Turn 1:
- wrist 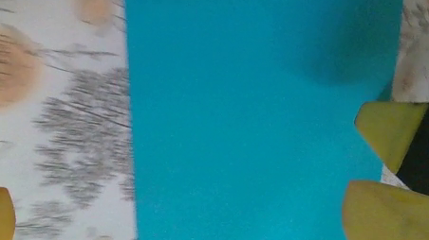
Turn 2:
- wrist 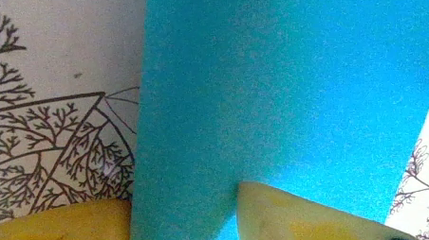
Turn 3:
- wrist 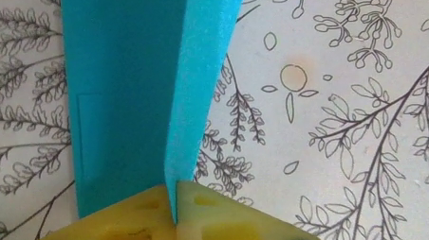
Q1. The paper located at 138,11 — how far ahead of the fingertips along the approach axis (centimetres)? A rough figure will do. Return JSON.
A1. {"result_cm": 4}

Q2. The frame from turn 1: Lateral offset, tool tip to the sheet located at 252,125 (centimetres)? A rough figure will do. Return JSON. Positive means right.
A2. {"right_cm": 4}

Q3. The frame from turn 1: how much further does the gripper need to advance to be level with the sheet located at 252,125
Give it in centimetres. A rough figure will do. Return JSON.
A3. {"result_cm": 9}

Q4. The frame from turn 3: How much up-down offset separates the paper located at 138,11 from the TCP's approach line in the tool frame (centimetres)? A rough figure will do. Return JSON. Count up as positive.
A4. {"up_cm": 4}

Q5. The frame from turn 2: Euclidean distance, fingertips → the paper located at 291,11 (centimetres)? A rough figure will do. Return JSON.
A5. {"result_cm": 5}

